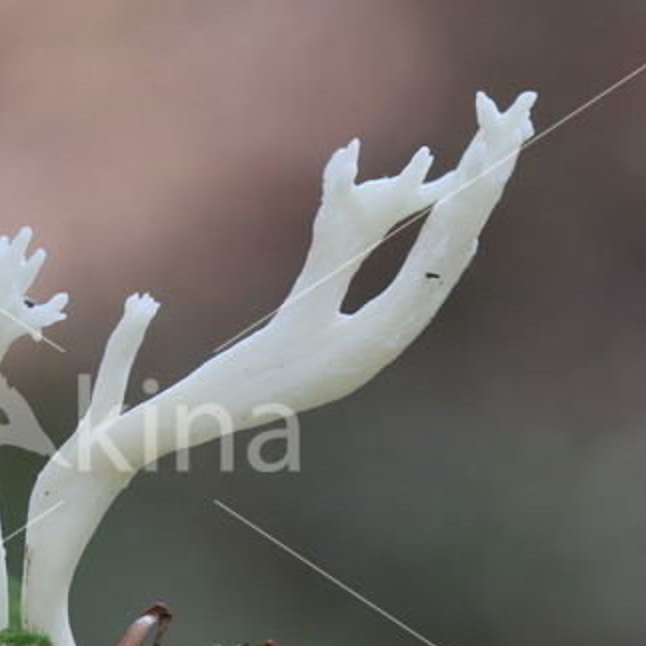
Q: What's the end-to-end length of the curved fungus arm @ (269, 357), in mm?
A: Best guess, 49 mm.
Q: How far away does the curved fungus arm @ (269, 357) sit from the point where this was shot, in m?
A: The camera is 0.130 m from the curved fungus arm @ (269, 357).
